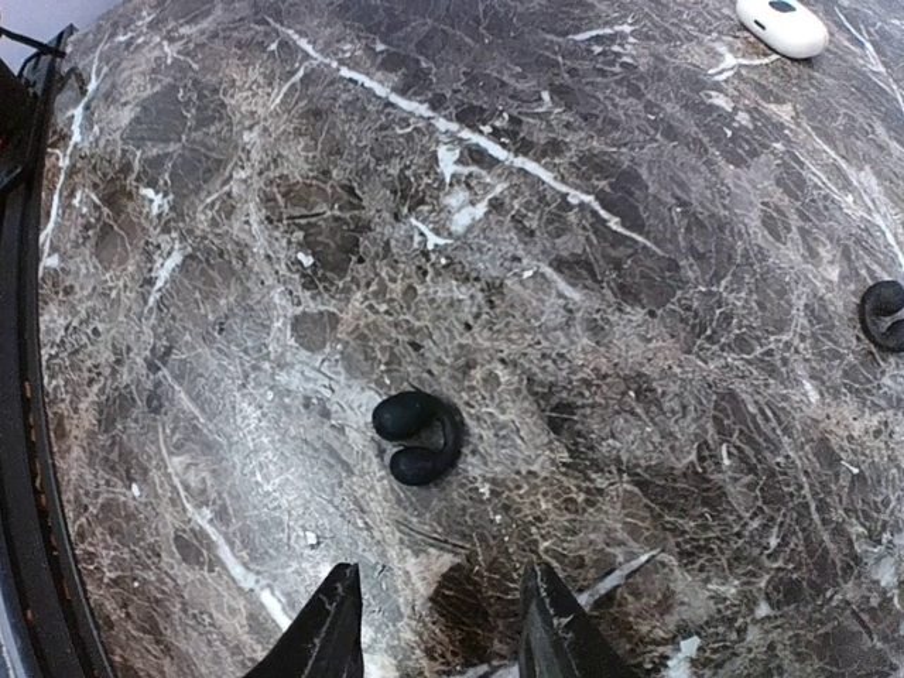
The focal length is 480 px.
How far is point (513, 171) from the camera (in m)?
0.172
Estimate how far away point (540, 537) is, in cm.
12.4
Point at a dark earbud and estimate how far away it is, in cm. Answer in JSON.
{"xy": [403, 415], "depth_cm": 12.9}
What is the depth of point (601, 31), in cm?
20.4
